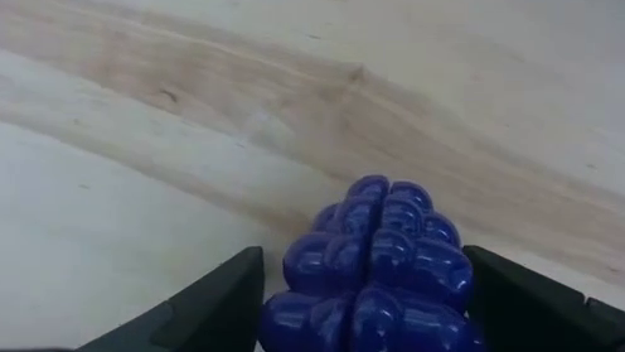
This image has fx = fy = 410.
Operator: Determine the distance from the spot at pixel 313,293 to the spot at pixel 83,288. Report lengths in m.
Robot: About 0.066 meters
Operator: Please report the distance between the lens and the spot at pixel 313,293. Report lengths in m.
Robot: About 0.083 meters
Operator: How long would a straight line from the spot at pixel 532,220 to the spot at pixel 287,184 be? Report lengths in m.
Robot: About 0.072 meters
Operator: So how far away from us is the spot at pixel 532,220 in this picture? Report lengths in m.
Robot: About 0.118 meters
Operator: Between the spot at pixel 397,203 and the spot at pixel 295,63, how far is it? Report lengths in m.
Robot: About 0.052 meters
